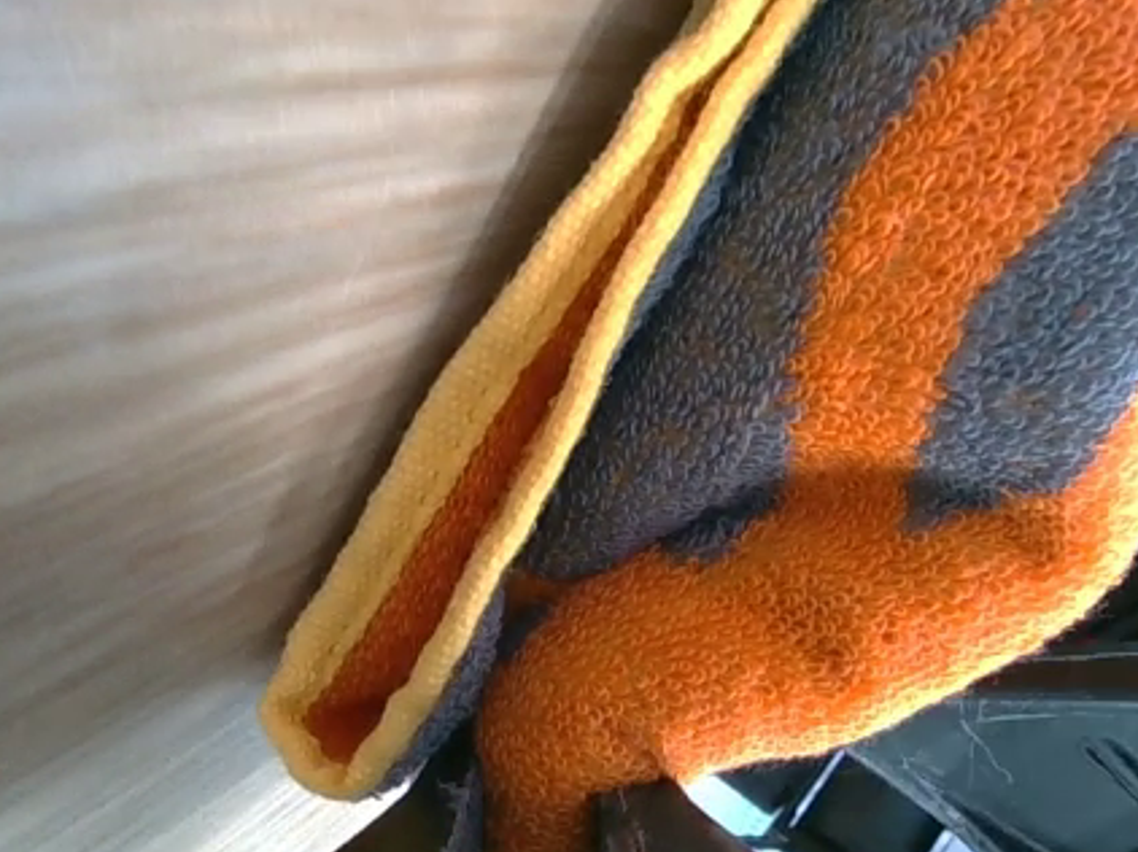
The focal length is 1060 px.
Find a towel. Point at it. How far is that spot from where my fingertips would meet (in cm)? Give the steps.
Where the fingertips would meet: at (547, 710), depth: about 14.9 cm
Towel: at (974, 235), depth: about 10.2 cm
Forward = object depth - fingertip depth = 10.2 - 14.9 = -4.7 cm
Right of the fingertips: about 4.2 cm
Down from the fingertips: about -5.2 cm
Total distance = sqrt(forward^2 + right^2 + down^2) = sqrt((-4.7)^2 + 4.2^2 + (-5.2)^2) = 8.2 cm
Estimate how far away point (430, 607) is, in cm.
11.3
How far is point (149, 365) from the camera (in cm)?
7.3
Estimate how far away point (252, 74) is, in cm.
6.5
